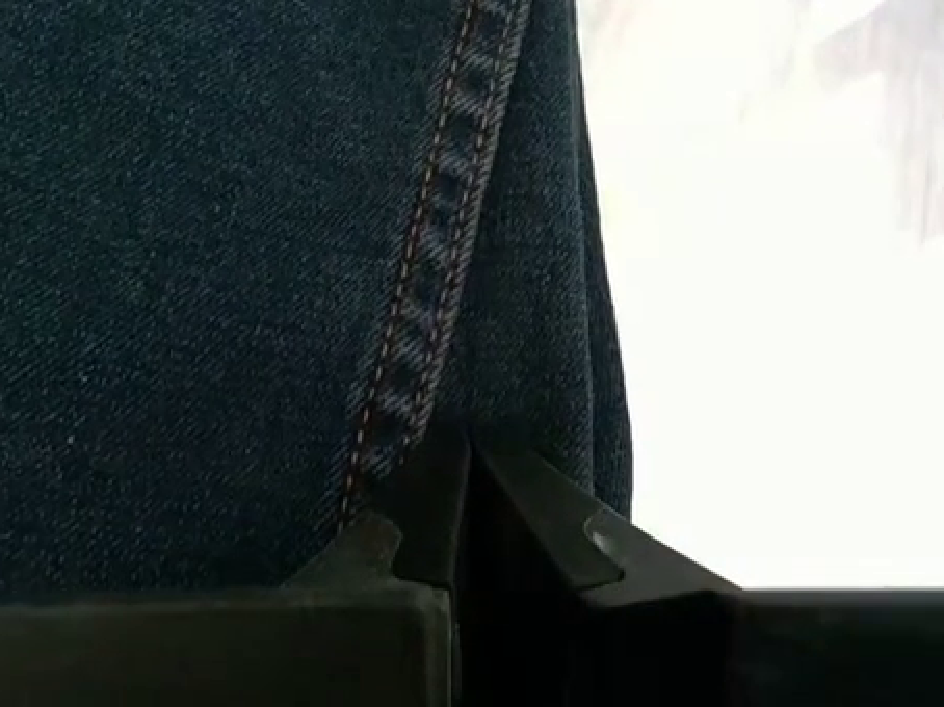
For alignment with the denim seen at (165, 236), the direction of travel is left.
